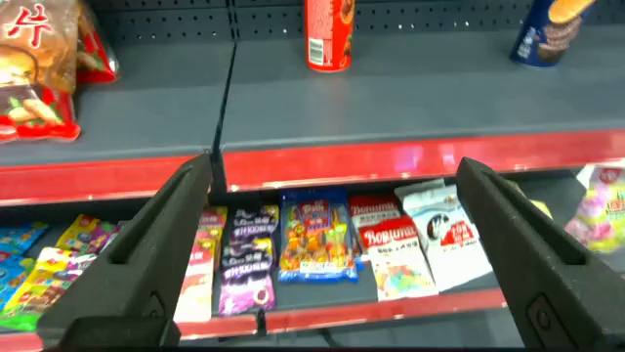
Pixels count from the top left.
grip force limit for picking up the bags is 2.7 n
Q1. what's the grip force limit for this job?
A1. 2.7 n

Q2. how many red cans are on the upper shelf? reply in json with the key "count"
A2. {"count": 1}

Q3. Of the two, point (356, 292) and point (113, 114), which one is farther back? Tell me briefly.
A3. point (356, 292)

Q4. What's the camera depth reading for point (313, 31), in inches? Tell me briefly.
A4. Looks like 16.8in.

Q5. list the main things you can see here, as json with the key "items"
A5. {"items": ["gripper fingers", "snack bags", "red can", "dark blue can", "shelves with red edges"]}

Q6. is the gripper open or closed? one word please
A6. open

